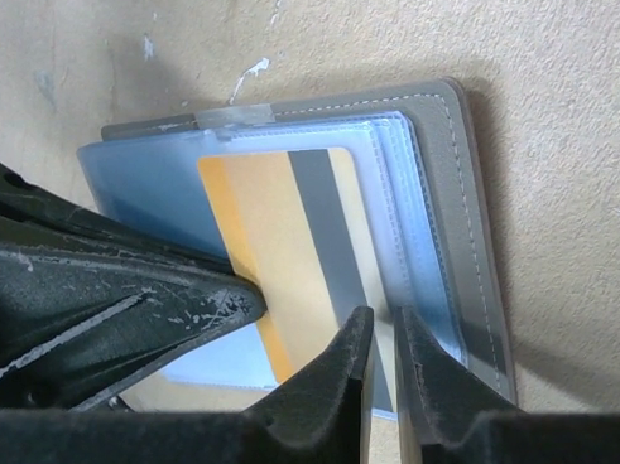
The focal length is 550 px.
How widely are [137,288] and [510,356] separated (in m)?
0.109

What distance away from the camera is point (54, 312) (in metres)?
0.169

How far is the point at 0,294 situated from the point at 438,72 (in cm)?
13.3

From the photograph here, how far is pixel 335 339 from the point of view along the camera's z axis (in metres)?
0.115

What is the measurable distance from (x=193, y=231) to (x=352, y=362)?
0.341 ft

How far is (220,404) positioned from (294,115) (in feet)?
0.529

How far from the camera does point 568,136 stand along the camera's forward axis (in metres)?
0.109

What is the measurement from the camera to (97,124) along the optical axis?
0.239m

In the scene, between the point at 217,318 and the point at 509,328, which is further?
the point at 217,318

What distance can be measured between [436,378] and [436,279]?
0.052 metres

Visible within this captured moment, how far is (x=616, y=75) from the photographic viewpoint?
0.098 metres

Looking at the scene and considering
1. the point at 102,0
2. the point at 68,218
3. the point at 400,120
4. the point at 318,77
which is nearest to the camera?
the point at 400,120

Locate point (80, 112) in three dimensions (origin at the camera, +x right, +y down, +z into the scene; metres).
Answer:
(-0.094, -0.049, 0.245)

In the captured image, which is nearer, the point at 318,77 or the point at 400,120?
the point at 400,120

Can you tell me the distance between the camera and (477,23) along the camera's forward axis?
4.51 inches

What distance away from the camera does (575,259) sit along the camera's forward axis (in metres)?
0.116

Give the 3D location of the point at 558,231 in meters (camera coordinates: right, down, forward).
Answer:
(0.056, 0.000, 0.117)

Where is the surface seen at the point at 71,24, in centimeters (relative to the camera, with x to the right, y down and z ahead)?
(-8.9, -7.8, 22.5)

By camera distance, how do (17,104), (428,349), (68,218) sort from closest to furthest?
(428,349) → (68,218) → (17,104)

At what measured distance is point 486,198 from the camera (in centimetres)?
12.7

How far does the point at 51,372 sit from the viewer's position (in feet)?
0.576

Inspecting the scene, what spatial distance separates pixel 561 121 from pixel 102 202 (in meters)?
0.171

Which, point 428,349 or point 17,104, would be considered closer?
point 428,349
